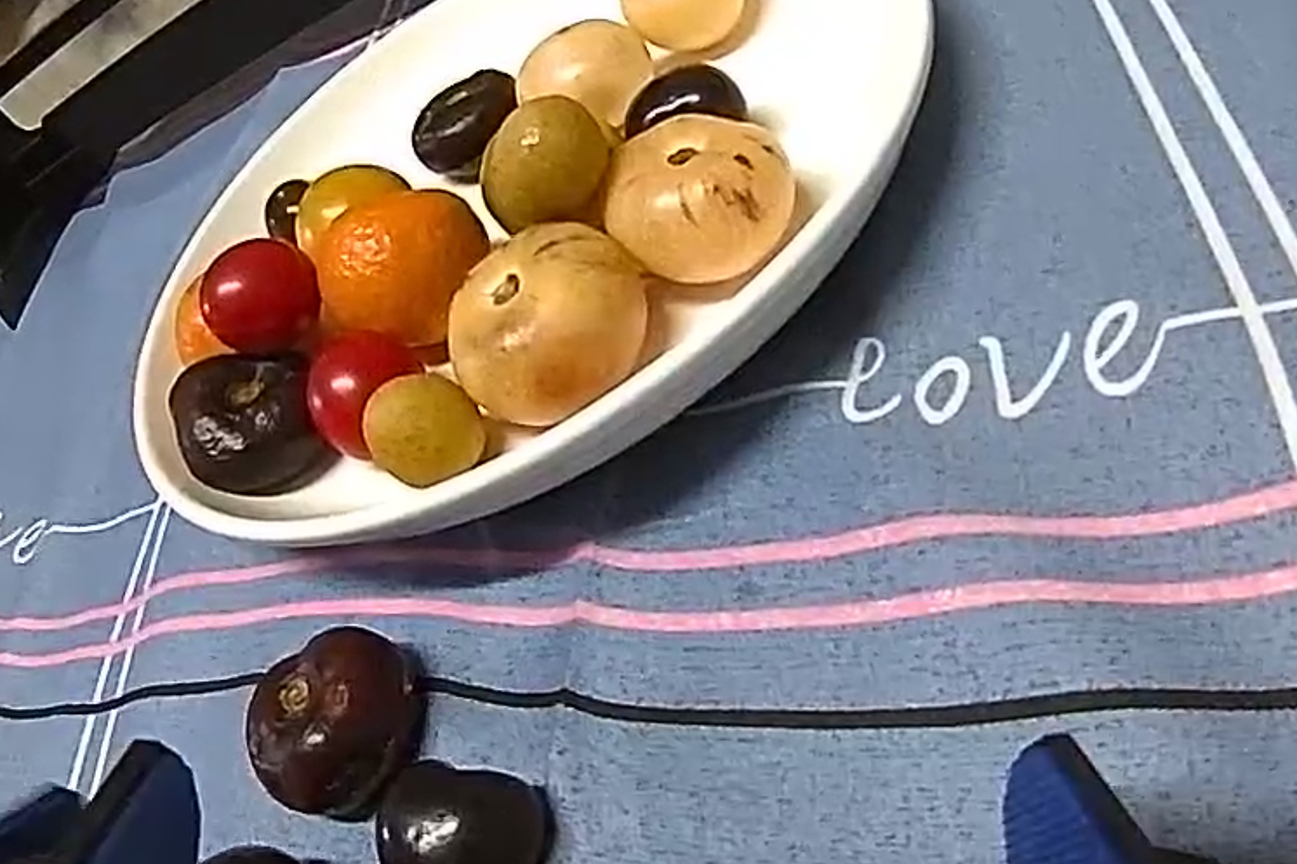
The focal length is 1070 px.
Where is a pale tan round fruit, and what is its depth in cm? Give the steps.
Pixel: (550, 322)
Opposite edges: (460, 382), (633, 262)
Span in the image = √((633 − 460)² + (382 − 262)²) = 211 px
Real span ≈ 4.5 cm
Depth = focal length × real span / span in the image = 1070 × 4.5 / 211 = 22.8 cm
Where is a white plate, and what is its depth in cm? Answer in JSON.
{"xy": [830, 56], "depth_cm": 26.6}
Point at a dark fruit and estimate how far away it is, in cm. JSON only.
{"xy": [338, 715], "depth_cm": 20.3}
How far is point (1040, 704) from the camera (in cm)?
15.3
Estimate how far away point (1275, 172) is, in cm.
17.7
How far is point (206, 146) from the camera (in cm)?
50.2
